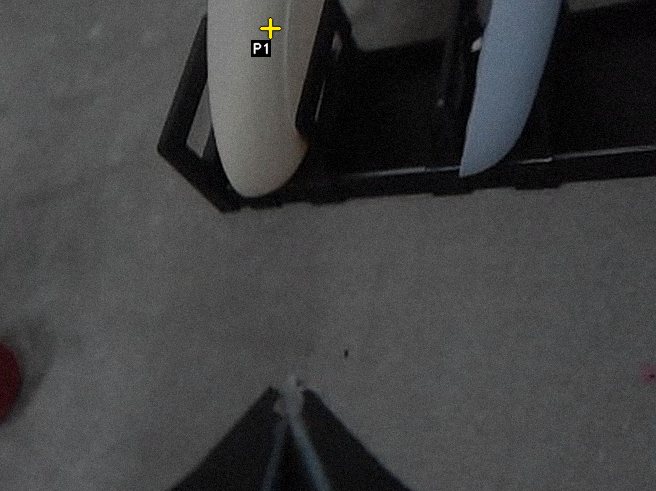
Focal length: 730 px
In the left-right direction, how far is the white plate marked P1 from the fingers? 1.2 cm to the left or so.
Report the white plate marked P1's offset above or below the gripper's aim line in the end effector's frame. Around 4.9 cm up, I think.
